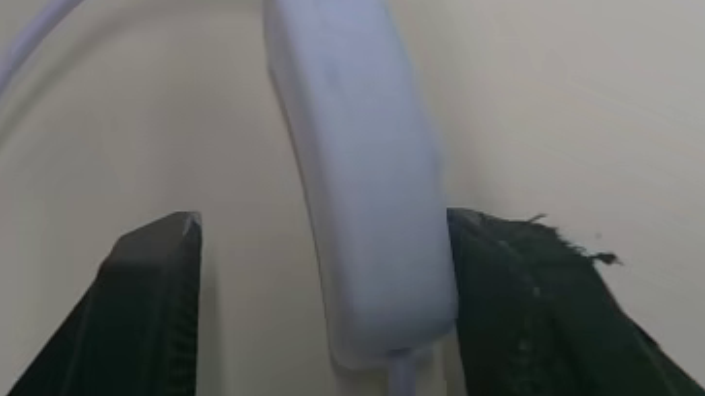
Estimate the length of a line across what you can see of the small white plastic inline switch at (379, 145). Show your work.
Actual size: about 1.7 cm
Edge pixels: (300, 163), (433, 134)
Size in the image = sqrt((433 - 300)^2 + (163 - 134)^2) = 136 px
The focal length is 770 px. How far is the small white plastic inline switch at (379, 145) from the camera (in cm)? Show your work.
Distance from the camera = focal length * actual size / size in the image = 770 * 1.7 / 136 = 9.6 cm
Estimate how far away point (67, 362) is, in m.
0.07
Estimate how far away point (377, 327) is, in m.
0.09
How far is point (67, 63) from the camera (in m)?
0.14
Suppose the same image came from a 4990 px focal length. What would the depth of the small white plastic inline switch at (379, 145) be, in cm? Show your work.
Distance from the camera = focal length * actual size / size in the image = 4990 * 1.7 / 136 = 62.4 cm
